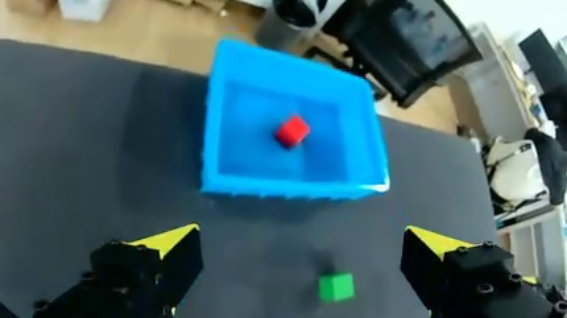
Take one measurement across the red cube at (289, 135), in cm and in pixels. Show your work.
True size ~ 4.2 cm
Edge pixels: (281, 144), (304, 120)
Size in the image = sqrt((304 - 281)**2 + (144 - 120)**2) = 33 px
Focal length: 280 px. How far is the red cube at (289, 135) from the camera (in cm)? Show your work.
Distance = focal length * true size / size in the image = 280 * 4.2 / 33 = 35.6 cm
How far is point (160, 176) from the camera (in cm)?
26.7
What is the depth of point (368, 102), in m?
0.39
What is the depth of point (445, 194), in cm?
52.9
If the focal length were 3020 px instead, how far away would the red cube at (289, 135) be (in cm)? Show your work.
Distance = focal length * true size / size in the image = 3020 * 4.2 / 33 = 384.4 cm
